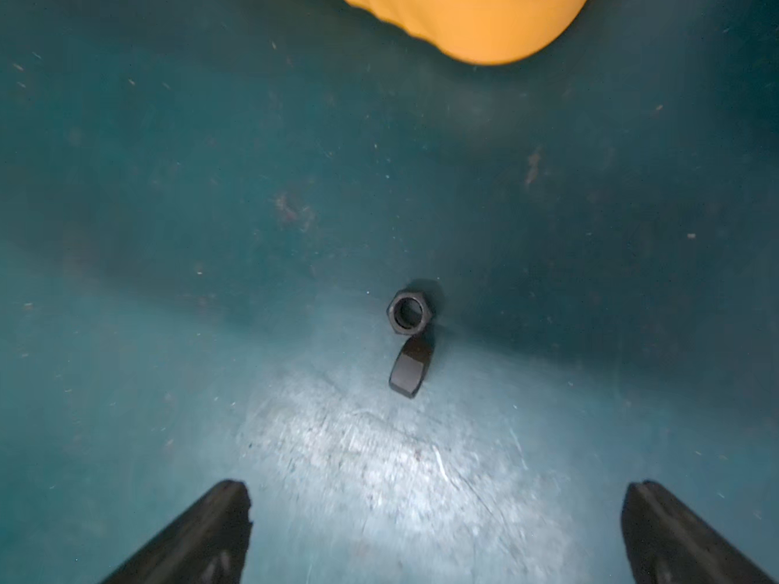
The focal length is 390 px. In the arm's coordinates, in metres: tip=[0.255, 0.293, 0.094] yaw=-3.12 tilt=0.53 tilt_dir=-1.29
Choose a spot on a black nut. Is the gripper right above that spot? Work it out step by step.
Black nut: at (411, 312)
Going straight down, the gripper lands at: (454, 417)
Error right in the picture ≈ -0.019 m
Error up in the picture ≈ 0.043 m
Picture right, in the arm's axes = (cos(yaw), sin(yaw)) = (cos(-3.12), sin(-3.12)) = (-1.000, -0.022)
Picture up, in the arm's axes = (-sin(yaw), cos(yaw)) = (0.022, -1.000)
Move = error right · picture right + error up · picture up = -0.019 · (-1.000, -0.022) + 0.043 · (0.022, -1.000) = (0.020, -0.043) m
New position = tip + move = (0.255, 0.293) + (0.020, -0.043) = (0.275, 0.250) m
Length of the move = √(0.020² + (-0.043)²) = 0.047 m
Lined up (within 0.02 m)? 0.047 ≥ 0.02, so no
